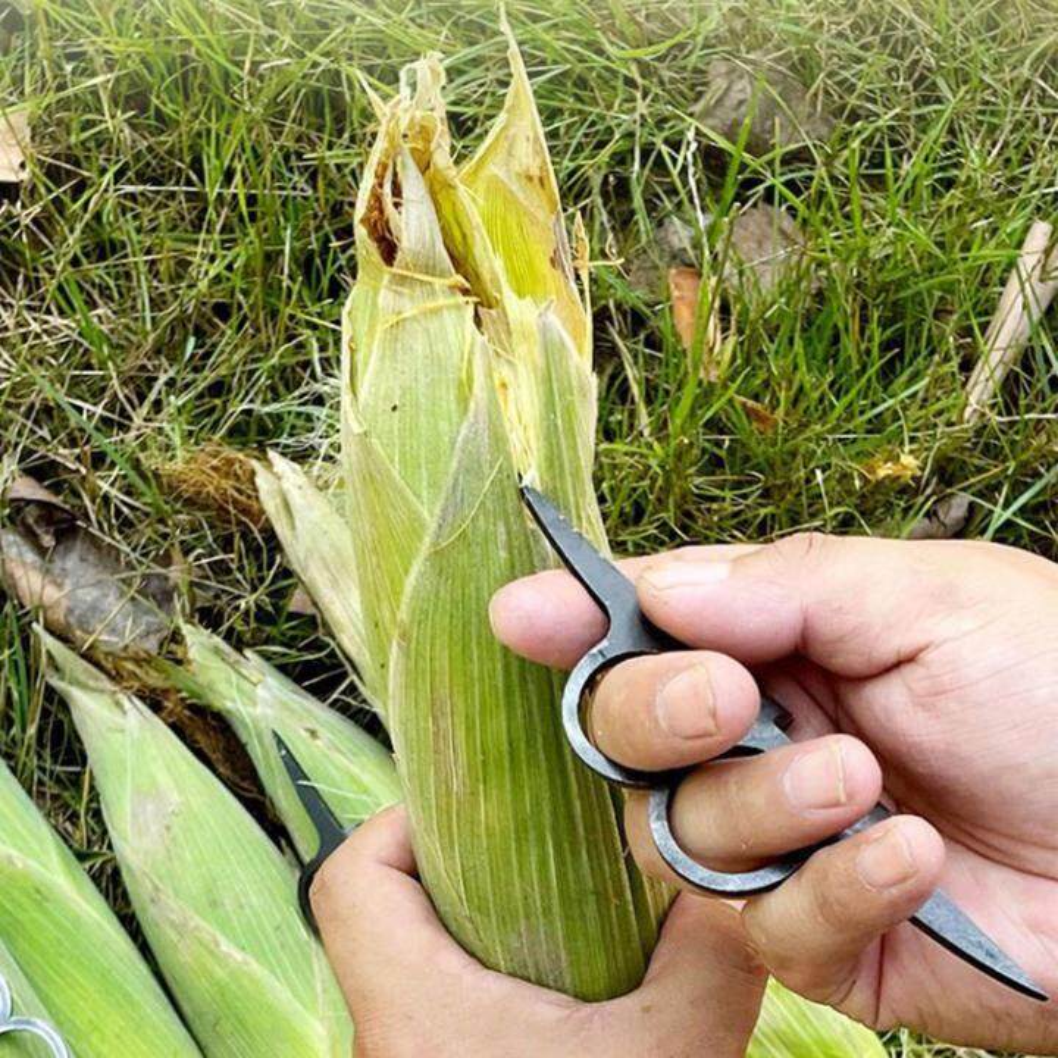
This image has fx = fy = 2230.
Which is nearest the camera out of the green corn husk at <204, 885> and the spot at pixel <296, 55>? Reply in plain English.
Closer: the green corn husk at <204, 885>

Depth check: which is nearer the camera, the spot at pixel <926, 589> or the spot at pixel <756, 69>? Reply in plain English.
The nearer one is the spot at pixel <926, 589>.

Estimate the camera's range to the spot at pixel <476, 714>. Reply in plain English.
432mm or so.

